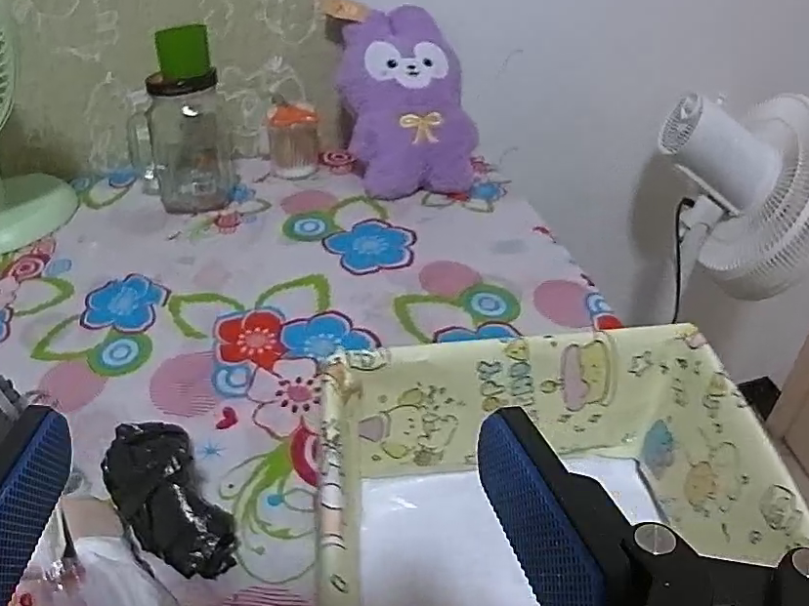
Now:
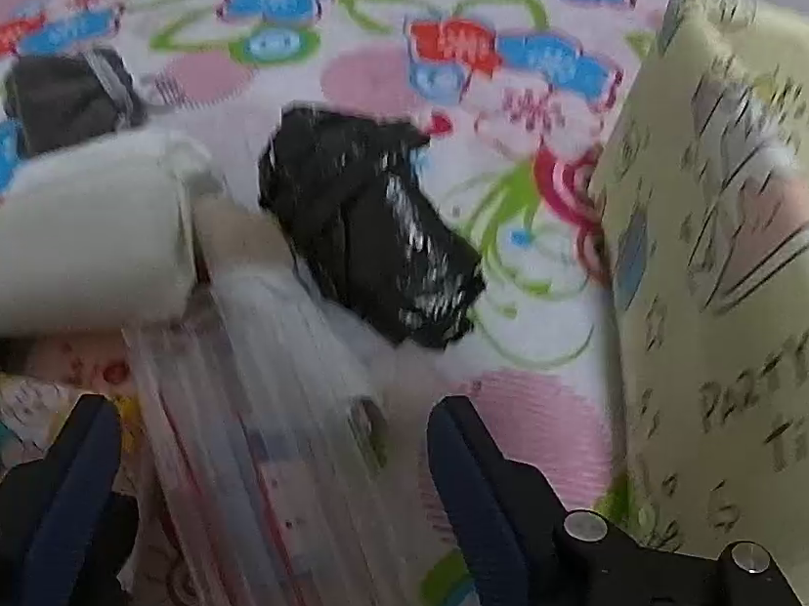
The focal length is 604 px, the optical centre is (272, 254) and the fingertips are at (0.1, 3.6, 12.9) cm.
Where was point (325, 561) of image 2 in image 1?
out of view
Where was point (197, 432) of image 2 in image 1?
out of view
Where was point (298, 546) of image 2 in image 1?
out of view
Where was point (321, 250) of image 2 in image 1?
[138, 523]
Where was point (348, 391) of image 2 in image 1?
out of view
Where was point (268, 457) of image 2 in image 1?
out of view
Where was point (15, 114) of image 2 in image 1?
out of view
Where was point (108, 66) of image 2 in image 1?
[2, 393]
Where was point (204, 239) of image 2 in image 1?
[68, 521]
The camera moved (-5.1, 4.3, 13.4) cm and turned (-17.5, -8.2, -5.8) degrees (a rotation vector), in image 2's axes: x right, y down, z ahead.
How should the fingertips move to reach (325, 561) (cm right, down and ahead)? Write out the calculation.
In image 1: out of view, so can't triangulate
Estimated depth ≈ 11.5 cm
Right of the camera ≈ 1.1 cm
Down from the camera ≈ 6.5 cm
Offset = (right, down, depth) − fingertips = (1.1, 6.5, 11.5) − (0.1, 3.6, 12.9) = (1.0, 2.9, -1.4) cm
Between the fingers? no
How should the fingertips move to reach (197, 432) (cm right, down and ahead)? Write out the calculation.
In image 1: out of view, so can't triangulate
Estimated depth ≈ 13.5 cm
Right of the camera = (x − centre x) × depth ÷ focal length = (197 − 272) × 13.5 ÷ 604 = -1.7 cm
Down from the camera = (y − centre y) × depth ÷ focal length = (432 − 254) × 13.5 ÷ 604 = 4.0 cm
Offset = (right, down, depth) − fingertips = (-1.7, 4.0, 13.5) − (0.1, 3.6, 12.9) = (-1.8, 0.4, 0.6) cm
Between the fingers? yes
